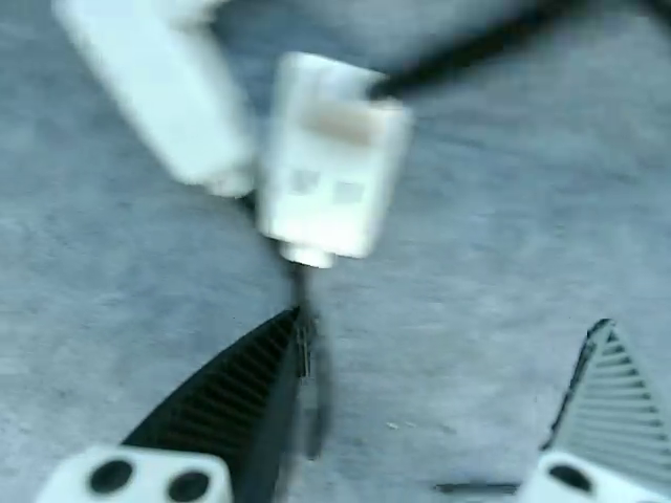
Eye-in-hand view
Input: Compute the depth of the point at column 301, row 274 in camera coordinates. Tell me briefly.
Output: Roughly 168 mm.
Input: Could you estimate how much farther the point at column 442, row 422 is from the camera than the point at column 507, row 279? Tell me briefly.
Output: 27 mm farther.
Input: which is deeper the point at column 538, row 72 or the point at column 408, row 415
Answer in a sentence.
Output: The point at column 408, row 415 sits farther back.
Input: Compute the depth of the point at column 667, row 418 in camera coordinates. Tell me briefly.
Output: Approximately 85 mm.
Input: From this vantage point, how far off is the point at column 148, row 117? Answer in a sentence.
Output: It's 121 mm away.
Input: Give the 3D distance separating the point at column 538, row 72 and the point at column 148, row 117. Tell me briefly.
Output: About 108 mm, straight-line.
